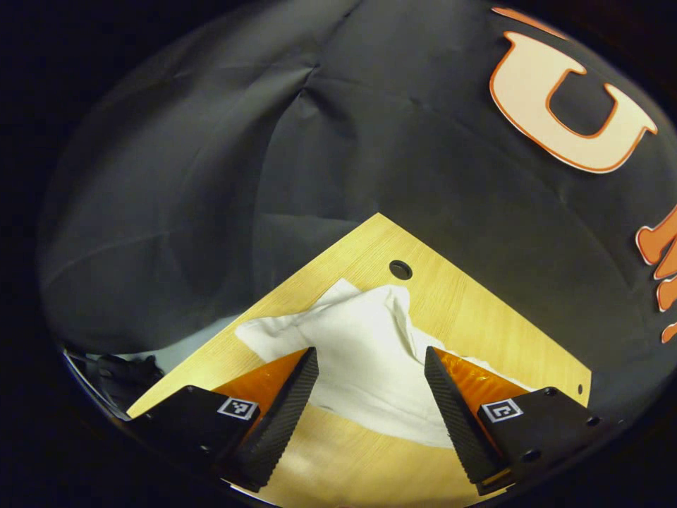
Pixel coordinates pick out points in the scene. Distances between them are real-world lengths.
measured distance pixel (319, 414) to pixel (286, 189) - 477 millimeters.
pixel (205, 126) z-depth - 288 millimeters.
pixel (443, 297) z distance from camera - 433 millimeters.
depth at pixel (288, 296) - 338 millimeters.
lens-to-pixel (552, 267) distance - 324 millimeters.
